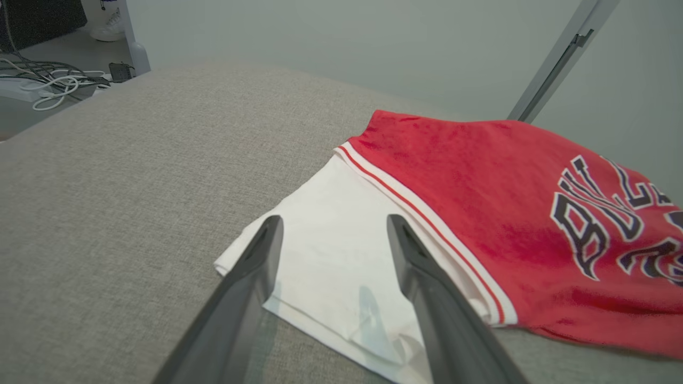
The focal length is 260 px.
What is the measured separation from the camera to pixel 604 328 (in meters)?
0.138

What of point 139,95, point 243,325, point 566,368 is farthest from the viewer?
point 139,95

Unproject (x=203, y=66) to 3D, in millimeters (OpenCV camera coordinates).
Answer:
(-173, -154, 335)

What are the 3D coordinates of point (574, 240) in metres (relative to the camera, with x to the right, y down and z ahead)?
(0.146, 0.033, 0.156)

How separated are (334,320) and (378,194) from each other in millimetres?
90

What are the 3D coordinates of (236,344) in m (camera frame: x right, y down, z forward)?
(-0.024, 0.038, 0.063)

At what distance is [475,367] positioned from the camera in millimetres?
53

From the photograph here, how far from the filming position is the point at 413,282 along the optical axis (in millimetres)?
76

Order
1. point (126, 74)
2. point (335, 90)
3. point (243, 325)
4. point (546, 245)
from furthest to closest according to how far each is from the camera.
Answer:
point (126, 74), point (335, 90), point (546, 245), point (243, 325)

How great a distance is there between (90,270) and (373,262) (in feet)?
0.474

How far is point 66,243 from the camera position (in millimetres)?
133

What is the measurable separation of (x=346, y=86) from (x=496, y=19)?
0.351 metres

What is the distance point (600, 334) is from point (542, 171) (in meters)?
0.101

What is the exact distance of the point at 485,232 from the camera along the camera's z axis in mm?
163

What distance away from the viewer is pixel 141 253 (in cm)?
13.6

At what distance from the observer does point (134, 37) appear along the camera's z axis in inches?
24.25

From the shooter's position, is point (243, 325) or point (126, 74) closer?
point (243, 325)

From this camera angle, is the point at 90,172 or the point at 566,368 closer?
the point at 566,368

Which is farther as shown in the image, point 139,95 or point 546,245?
point 139,95

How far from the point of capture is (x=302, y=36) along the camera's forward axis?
547mm

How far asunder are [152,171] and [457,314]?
198mm

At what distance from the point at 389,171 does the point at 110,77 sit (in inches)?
49.27

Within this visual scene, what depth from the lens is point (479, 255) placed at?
0.506 feet
